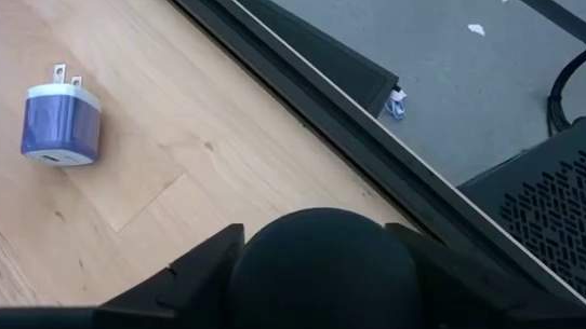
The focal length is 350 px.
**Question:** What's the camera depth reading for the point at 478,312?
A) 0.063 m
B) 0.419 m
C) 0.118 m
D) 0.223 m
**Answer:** A

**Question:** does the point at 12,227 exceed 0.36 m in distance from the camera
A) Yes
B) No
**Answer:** B

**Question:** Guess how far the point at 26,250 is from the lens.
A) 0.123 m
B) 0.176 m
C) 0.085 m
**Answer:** B

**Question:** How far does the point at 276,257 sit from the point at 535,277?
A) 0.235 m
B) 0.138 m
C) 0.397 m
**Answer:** B

